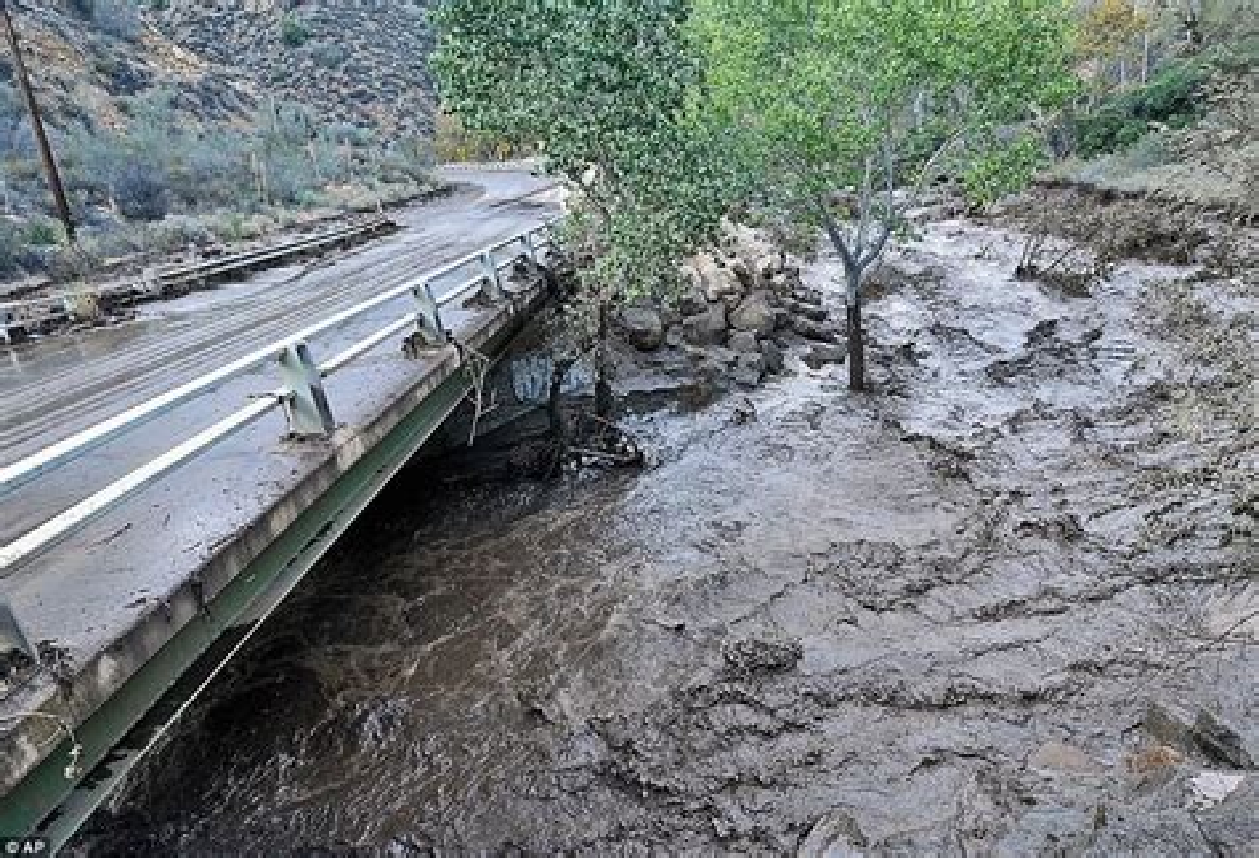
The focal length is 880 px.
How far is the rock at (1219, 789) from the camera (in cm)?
553.1
